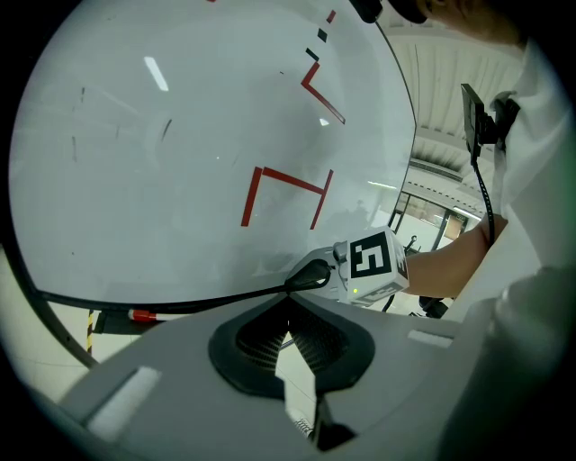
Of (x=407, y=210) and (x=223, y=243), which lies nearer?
(x=223, y=243)

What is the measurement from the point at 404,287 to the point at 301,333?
0.491ft

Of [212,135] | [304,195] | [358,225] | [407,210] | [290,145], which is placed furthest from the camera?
[407,210]

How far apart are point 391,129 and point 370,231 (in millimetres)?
459

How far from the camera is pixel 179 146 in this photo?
0.331 feet

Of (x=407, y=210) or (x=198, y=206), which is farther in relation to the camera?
(x=407, y=210)

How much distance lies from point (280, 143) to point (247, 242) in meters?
0.147

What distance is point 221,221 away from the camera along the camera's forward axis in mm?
161

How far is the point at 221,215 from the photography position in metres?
0.158

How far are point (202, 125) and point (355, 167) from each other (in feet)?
1.007

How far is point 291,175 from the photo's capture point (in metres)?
0.194

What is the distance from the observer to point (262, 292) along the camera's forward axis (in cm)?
25.6

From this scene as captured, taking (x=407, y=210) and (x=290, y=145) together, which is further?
(x=407, y=210)

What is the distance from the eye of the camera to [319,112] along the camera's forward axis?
17.3cm

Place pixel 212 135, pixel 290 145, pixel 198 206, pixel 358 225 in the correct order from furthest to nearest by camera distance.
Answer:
pixel 358 225 > pixel 290 145 > pixel 198 206 > pixel 212 135

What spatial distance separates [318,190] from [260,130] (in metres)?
0.142

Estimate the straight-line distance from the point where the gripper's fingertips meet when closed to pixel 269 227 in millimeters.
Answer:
120

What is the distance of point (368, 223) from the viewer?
47.1 centimetres

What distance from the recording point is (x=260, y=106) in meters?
0.127

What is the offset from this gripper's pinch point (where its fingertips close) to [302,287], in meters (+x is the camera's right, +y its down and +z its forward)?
(0.017, 0.049, 0.117)

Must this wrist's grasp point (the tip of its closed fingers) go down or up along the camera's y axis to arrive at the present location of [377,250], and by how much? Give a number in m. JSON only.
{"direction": "up", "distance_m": 0.028}

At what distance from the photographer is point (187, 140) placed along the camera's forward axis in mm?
103

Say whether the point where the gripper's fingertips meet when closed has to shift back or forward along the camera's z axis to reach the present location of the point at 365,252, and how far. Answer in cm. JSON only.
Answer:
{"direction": "forward", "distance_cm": 4.5}

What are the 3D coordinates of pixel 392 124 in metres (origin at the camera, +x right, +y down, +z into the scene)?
(0.359, -0.361, 0.328)

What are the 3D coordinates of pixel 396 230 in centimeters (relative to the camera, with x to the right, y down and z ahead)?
(430.0, 6.4, 458.2)

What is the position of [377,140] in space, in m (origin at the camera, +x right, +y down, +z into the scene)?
(0.250, -0.249, 0.302)

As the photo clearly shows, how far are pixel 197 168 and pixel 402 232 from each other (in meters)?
6.304
